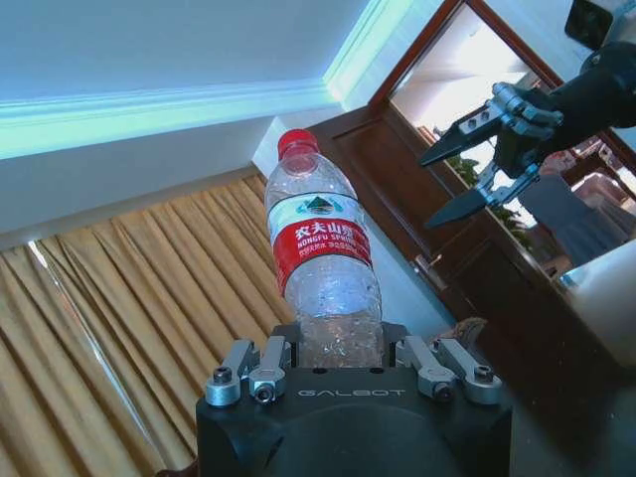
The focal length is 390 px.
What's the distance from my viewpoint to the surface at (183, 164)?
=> 234.3 cm
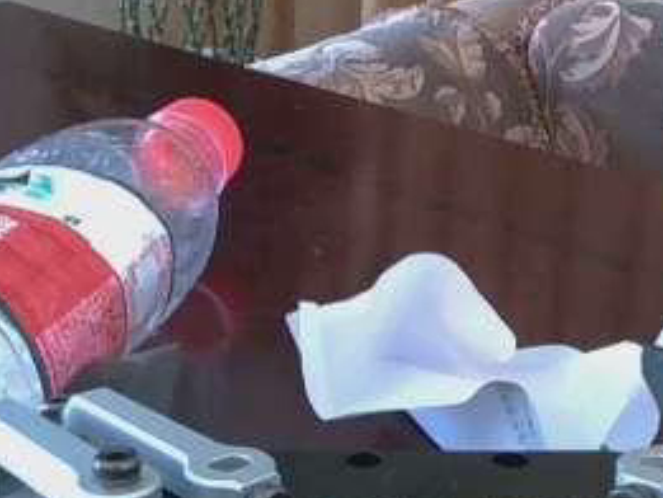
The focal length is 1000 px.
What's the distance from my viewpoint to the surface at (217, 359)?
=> 28.3 cm
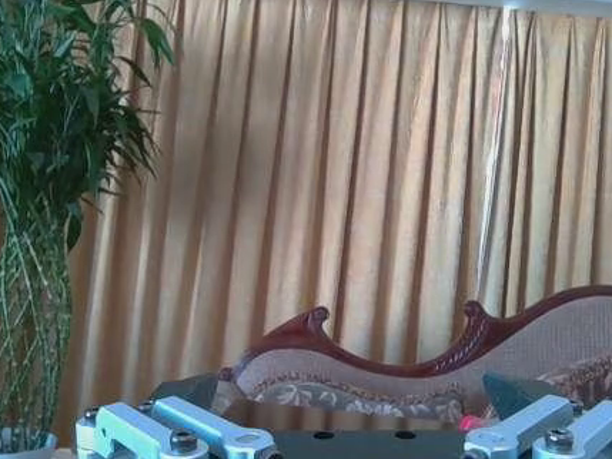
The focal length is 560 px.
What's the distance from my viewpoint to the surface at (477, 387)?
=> 190.6 cm
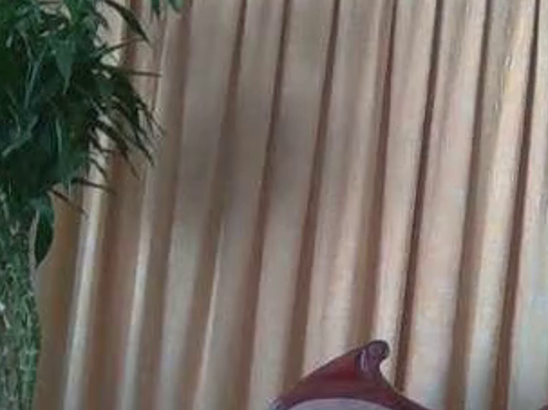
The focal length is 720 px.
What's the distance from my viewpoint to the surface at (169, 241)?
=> 255.7 cm
